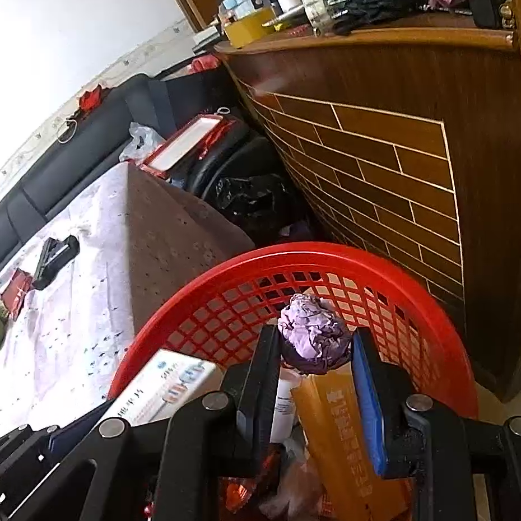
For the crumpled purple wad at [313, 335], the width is 2.4 cm.
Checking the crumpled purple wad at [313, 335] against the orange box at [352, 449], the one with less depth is the crumpled purple wad.
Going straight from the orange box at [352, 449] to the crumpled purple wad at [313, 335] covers 9.8 cm.
